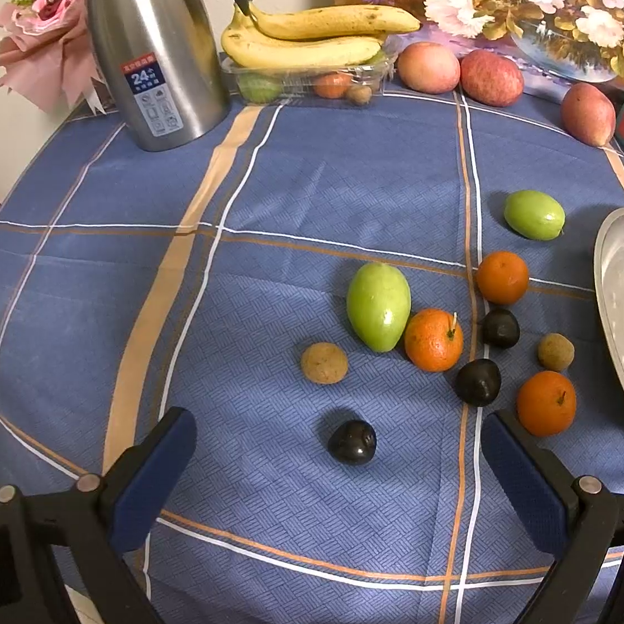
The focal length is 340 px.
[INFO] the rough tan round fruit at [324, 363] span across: 1.0 in.
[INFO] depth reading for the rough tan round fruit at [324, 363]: 7.3 in.
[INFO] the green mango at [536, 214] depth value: 8.5 in.
